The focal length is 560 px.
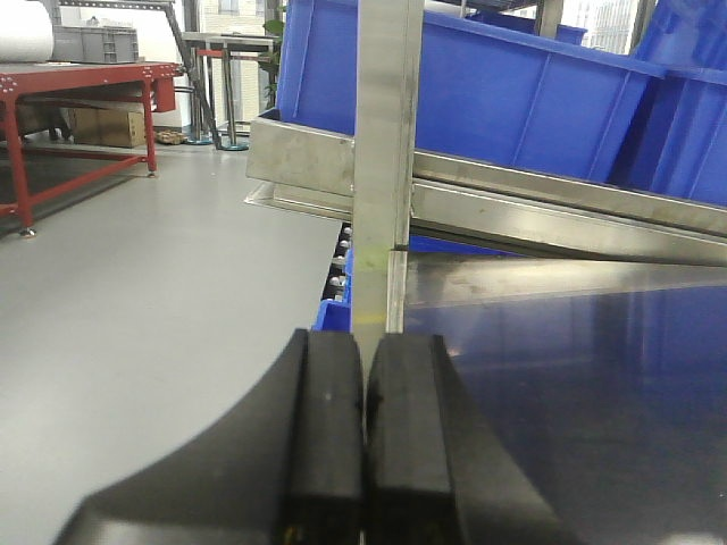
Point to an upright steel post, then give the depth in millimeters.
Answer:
(386,159), 589 millimeters

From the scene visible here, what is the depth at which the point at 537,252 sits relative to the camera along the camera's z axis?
63.4cm

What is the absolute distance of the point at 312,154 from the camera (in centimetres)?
64.4

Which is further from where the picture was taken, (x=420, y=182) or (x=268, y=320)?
(x=268, y=320)

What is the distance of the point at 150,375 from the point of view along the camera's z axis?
171.9 centimetres

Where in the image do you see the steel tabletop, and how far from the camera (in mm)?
(568, 376), 381 mm

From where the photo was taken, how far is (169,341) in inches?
75.21

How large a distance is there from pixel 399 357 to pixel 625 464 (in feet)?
0.896

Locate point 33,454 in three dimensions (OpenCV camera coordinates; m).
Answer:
(-0.784, 0.514, 1.400)

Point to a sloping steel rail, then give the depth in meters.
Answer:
(545, 199), 0.634 meters

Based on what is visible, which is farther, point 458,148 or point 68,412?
point 68,412

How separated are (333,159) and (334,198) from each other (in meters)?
0.045

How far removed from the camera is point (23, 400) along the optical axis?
1586mm

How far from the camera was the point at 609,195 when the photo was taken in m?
0.633

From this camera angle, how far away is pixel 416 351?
104mm

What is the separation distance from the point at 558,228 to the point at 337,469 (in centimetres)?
59.0

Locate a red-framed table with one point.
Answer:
(80, 77)

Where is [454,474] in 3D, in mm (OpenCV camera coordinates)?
(14, 30, 75)

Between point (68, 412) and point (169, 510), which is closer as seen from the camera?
point (169, 510)

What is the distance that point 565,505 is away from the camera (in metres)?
0.283
